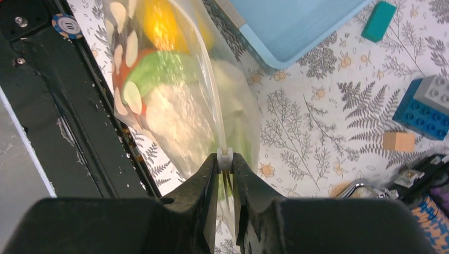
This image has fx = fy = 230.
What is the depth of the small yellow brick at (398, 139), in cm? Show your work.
Physical span ~ 2.5 cm
Edge pixels: (398, 151), (399, 132)
Apparent span = sqrt((399 - 398)**2 + (151 - 132)**2) = 19 px
Distance = focal length * physical span / apparent span = 230 * 2.5 / 19 = 30.3 cm
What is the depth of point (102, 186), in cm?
32.7
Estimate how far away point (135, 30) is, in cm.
18.4
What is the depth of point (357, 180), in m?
0.325
